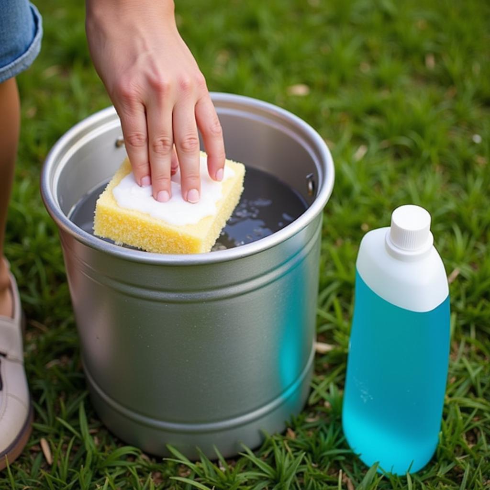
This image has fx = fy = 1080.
the plastic bottle length: 24.3 cm
grip width for the yellow sponge: 8.9 cm
width of the galvanized metal bucket in scene: 22.5 cm
depth of the yellow sponge: 92.8 cm
range to the galvanized metal bucket: 92.2 cm
width (the plastic bottle): 8.9 cm
breadth of the white bottle cap: 3.5 cm
